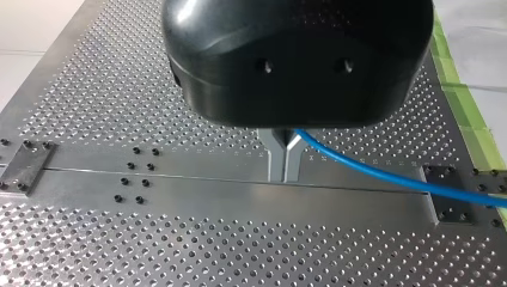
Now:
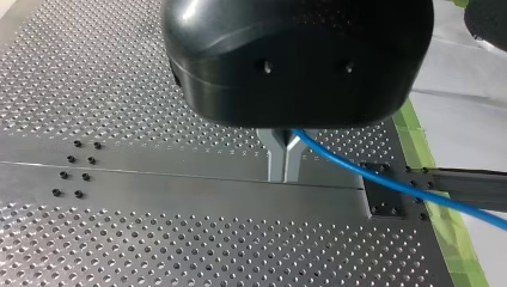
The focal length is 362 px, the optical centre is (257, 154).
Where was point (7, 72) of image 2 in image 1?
[68, 83]
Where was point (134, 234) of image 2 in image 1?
[194, 240]
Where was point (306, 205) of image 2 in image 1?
[367, 210]
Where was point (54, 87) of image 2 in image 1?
[112, 96]
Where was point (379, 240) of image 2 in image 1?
[449, 249]
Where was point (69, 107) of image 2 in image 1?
[127, 115]
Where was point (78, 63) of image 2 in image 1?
[133, 73]
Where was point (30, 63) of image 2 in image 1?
[89, 74]
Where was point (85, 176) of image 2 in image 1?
[145, 182]
